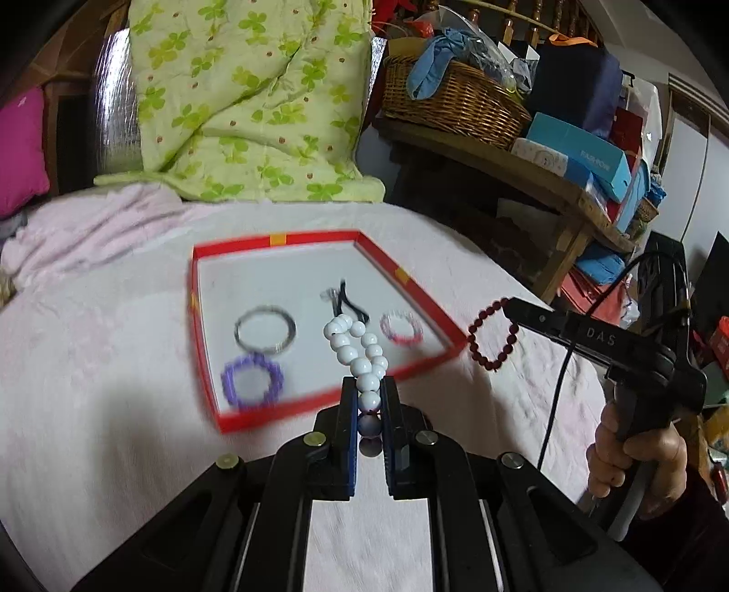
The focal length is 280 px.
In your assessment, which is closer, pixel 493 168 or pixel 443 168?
pixel 493 168

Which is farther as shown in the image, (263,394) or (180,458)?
(263,394)

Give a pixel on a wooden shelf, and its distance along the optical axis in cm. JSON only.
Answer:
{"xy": [523, 173], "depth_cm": 46.6}

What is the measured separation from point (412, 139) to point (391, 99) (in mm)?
156

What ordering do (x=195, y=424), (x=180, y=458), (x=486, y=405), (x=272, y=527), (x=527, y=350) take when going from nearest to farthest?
1. (x=272, y=527)
2. (x=180, y=458)
3. (x=195, y=424)
4. (x=486, y=405)
5. (x=527, y=350)

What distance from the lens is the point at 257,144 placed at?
650 mm

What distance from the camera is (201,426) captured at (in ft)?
0.610

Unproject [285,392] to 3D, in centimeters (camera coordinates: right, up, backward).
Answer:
(-6.7, -6.8, -22.5)

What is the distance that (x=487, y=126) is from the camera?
0.593 meters

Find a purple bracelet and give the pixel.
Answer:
(251,380)

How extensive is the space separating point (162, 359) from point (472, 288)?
46.3 cm

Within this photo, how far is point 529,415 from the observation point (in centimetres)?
26.3

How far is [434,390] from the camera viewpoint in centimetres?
26.8

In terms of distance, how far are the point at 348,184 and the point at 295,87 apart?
1.324 ft

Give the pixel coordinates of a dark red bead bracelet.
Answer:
[489,334]

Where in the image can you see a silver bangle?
(265, 329)

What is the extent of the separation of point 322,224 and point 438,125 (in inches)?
17.37

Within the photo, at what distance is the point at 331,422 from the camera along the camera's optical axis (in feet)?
0.291

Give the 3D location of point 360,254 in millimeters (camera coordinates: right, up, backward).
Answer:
(-6, 93, -440)

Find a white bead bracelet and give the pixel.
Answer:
(360,348)

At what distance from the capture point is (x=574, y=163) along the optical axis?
1.575 feet

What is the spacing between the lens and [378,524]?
0.524 ft

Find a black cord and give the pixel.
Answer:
(349, 303)
